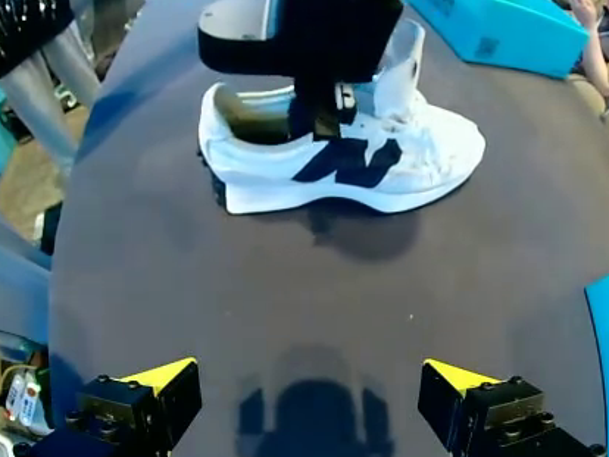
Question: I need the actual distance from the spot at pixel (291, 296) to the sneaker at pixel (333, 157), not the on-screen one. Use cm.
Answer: It comes to 12.6 centimetres.

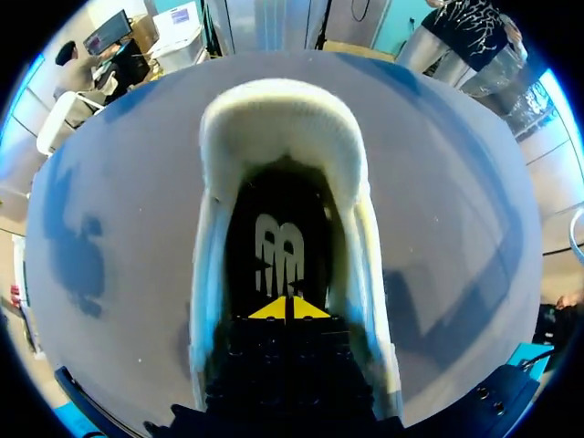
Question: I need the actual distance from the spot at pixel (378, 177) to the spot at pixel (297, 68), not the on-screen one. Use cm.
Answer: It comes to 17.8 centimetres.

